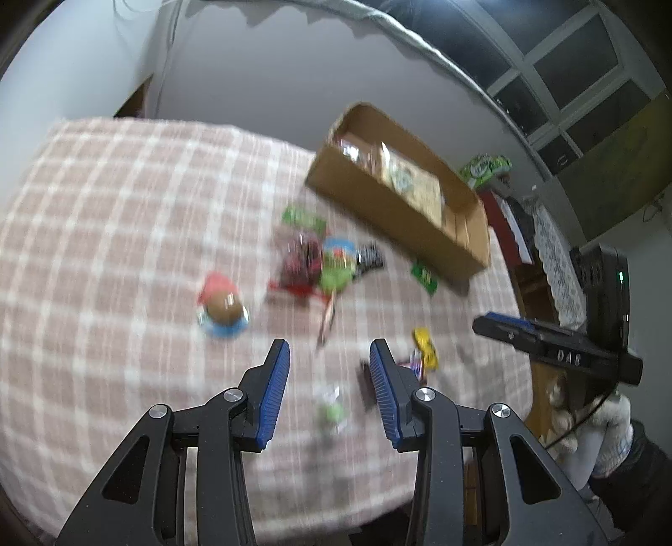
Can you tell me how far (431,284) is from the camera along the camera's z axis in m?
0.312

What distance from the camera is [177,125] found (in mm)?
220

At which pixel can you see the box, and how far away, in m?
(378,202), 0.264 m

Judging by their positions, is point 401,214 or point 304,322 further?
point 401,214

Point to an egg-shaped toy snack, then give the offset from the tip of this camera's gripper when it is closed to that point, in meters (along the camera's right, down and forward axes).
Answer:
(225, 311), offset (-0.076, -0.012, 0.044)

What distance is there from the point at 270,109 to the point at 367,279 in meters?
0.625

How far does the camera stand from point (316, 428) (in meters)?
0.182

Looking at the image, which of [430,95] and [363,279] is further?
[430,95]

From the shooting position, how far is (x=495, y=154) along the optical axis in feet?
2.573

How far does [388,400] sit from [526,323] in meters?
0.217

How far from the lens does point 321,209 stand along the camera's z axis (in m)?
0.275

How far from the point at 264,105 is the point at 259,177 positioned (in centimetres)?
51.9

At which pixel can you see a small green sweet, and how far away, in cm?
(332, 410), 19.5 cm

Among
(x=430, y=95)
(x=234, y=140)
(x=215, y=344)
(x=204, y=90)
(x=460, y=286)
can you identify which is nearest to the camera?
(x=215, y=344)

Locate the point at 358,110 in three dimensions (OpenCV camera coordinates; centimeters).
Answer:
(4.1, -25.0, 32.2)

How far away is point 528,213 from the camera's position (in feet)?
3.373

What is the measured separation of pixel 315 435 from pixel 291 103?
2.466 feet

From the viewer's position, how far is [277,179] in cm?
26.1

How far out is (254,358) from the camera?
7.25 inches

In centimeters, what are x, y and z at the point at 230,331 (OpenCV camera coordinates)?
(-7.7, 3.9, 18.3)
